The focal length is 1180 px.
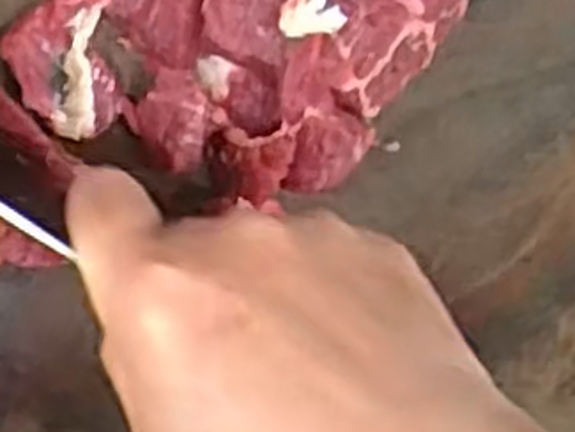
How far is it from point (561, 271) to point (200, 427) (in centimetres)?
16.6

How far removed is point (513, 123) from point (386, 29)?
61 mm

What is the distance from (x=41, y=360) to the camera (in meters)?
0.34

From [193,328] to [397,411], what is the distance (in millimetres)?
45

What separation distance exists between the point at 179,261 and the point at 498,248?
148mm

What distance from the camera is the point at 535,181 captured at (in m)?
0.38

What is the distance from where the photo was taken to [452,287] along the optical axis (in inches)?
14.66

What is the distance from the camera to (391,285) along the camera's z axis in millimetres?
269

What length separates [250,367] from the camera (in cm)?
24.6

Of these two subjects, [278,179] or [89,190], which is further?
[278,179]

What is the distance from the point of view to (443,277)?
0.37 metres

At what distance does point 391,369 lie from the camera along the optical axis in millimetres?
250

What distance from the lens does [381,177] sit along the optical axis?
14.51 inches

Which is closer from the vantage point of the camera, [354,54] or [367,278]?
[367,278]

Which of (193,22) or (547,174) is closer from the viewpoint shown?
(193,22)

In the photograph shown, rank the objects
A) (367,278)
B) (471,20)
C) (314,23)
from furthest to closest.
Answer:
(471,20) → (314,23) → (367,278)

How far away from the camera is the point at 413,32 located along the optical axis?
0.34 metres

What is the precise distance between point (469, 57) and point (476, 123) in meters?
0.02

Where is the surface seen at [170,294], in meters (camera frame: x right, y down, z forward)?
(-0.025, 0.017, 0.250)

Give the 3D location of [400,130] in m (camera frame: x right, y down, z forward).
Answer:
(0.034, -0.026, 0.369)

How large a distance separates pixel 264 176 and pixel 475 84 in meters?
0.08

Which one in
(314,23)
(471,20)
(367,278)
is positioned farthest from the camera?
(471,20)

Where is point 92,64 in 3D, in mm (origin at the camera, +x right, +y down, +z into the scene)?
(-57, -45, 343)
